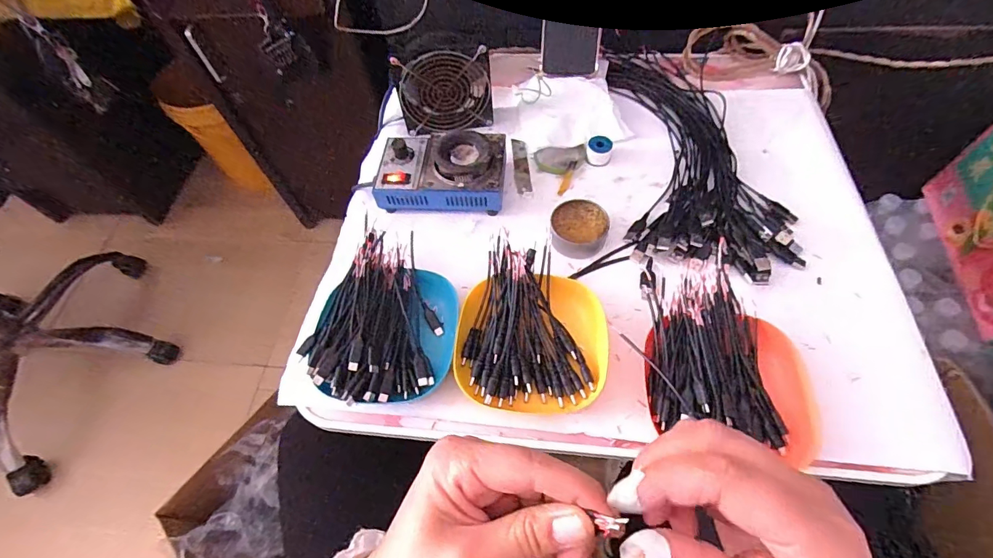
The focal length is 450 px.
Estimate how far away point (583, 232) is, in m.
0.487
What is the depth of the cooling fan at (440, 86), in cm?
56.8
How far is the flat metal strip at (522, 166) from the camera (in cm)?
57.3
